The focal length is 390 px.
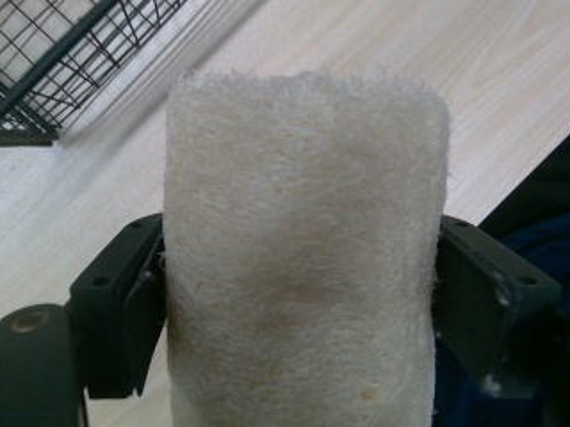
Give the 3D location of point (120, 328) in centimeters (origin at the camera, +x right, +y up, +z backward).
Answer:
(-2.8, -2.0, -6.5)

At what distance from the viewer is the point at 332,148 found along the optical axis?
2.65 inches

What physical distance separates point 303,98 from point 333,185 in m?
0.016

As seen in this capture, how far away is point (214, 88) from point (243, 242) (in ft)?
0.092

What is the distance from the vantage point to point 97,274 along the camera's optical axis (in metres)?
0.068

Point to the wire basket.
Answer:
(15, 80)

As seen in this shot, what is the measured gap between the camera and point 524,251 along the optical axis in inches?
12.99

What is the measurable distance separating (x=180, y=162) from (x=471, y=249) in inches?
2.39

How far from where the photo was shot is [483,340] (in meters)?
0.075

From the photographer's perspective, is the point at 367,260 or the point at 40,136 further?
the point at 40,136

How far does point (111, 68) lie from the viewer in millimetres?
182

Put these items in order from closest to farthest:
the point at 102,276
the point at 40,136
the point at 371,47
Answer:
the point at 102,276 < the point at 40,136 < the point at 371,47

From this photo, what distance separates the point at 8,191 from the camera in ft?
0.590

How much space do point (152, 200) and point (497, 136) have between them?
0.211 m

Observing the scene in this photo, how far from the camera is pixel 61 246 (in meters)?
0.191

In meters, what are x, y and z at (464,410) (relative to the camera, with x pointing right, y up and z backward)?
(0.137, -0.151, -0.304)

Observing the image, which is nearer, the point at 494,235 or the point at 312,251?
the point at 312,251

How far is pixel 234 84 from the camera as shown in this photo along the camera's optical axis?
6.7cm
